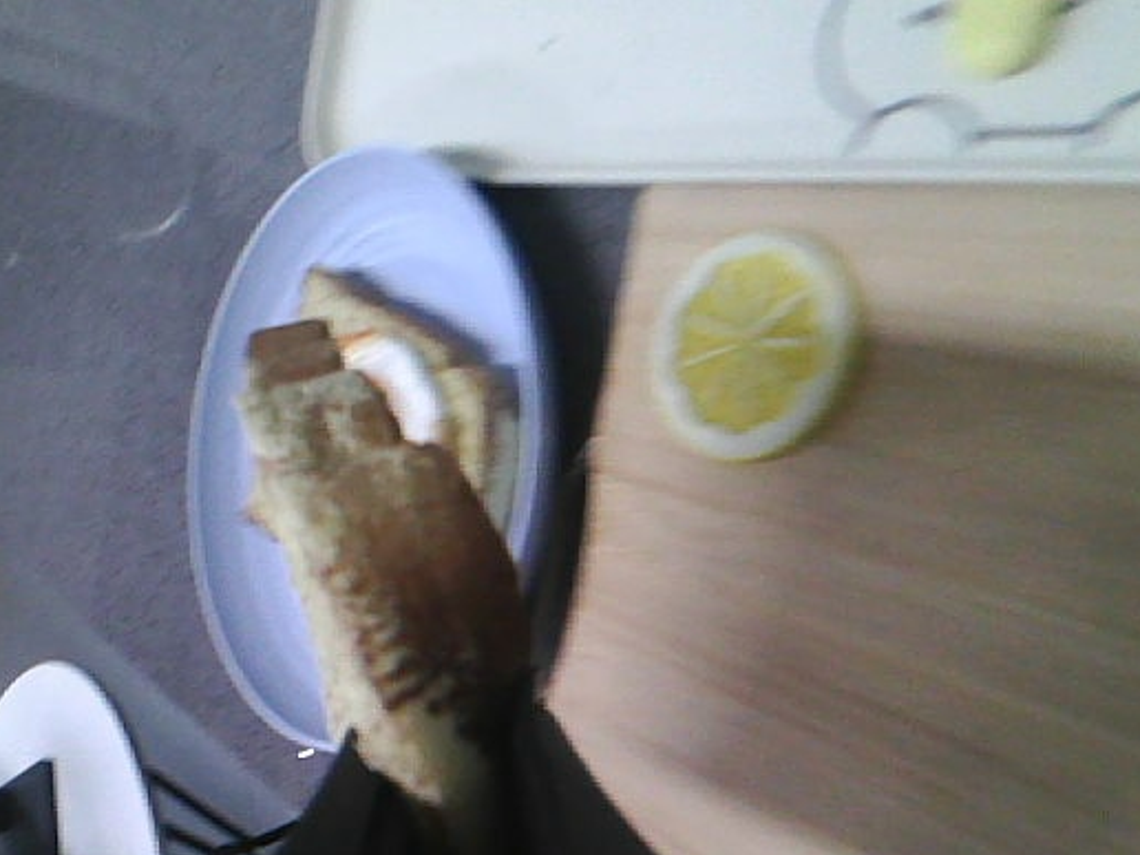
If this photo were printed as a transparency, would the plate near (389, 217) appear on the left or right when viewed face-down?
=> Right
If this image were projected onto a see-through screen, is the plate near (389, 217) on the right or left for viewers behind the screen?
=> Right
To slide the wooden cutting board near (851, 681) away from the centre of the photo, which side of it should I push, left or right?
=> Left
